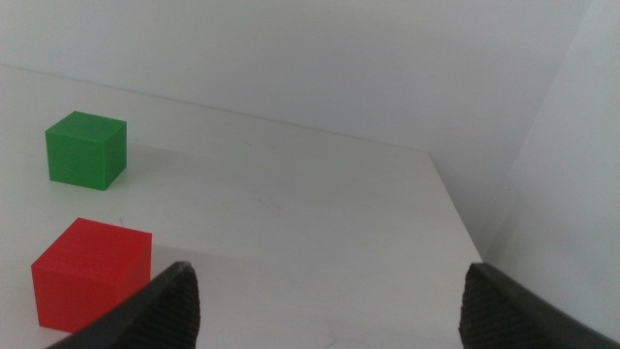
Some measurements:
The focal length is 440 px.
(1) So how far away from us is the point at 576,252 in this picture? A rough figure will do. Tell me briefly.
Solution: Maybe 52 centimeters.
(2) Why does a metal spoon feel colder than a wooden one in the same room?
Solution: Metal conducts heat away from your hand faster than wood does.
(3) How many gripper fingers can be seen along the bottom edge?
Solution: Two dark fingers.
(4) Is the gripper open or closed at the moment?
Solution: The gripper is open, with its two fingers held wide apart.
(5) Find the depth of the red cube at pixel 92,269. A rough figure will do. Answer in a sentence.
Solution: The camera is 26 centimeters from the red cube at pixel 92,269.
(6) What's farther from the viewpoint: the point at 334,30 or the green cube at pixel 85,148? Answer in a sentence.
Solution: The point at 334,30 is the farther one.
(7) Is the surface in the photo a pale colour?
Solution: Yes, the surface is a pale whitish grey.
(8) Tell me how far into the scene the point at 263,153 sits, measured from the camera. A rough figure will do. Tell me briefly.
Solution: Depth: 54 centimeters.
